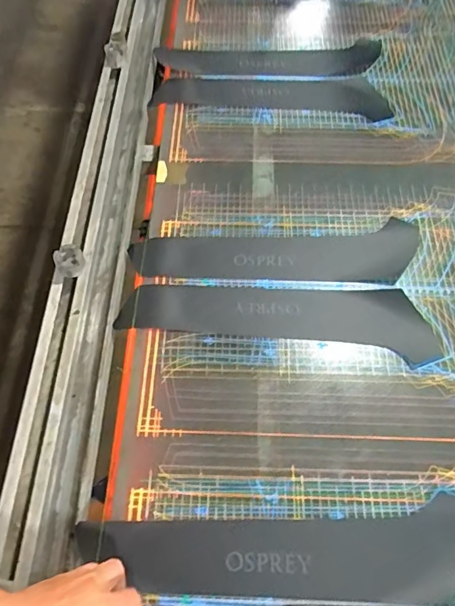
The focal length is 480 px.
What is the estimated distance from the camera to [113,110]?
0.86 metres

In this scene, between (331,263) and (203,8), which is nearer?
(331,263)

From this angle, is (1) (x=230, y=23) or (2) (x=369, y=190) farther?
(1) (x=230, y=23)

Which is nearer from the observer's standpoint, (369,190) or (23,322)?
(369,190)

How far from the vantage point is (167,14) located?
3.603 feet

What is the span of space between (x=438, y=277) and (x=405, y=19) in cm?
68.1

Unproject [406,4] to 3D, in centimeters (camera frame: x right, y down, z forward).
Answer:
(40.6, -67.6, 107.9)

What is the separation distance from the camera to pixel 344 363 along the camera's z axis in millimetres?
632

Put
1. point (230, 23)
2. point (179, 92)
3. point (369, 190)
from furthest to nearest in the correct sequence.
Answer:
point (230, 23), point (179, 92), point (369, 190)

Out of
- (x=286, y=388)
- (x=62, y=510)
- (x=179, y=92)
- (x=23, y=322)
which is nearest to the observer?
(x=62, y=510)

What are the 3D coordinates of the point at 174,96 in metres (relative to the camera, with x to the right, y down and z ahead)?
(-0.105, -0.407, 0.939)

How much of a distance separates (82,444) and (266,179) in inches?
19.62

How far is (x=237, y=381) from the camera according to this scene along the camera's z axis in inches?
24.50

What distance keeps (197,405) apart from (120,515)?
0.504ft

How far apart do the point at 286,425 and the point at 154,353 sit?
198 millimetres

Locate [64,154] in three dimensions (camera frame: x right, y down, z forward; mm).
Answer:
(-573, -522, 1676)

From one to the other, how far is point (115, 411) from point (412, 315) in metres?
0.42

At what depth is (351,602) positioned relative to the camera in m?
0.50

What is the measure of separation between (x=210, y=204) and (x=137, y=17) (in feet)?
2.05

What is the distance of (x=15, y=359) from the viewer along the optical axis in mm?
1413

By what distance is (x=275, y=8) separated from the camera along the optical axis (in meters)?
1.07

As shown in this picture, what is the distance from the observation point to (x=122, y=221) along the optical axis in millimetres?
752

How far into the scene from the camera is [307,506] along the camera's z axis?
548mm
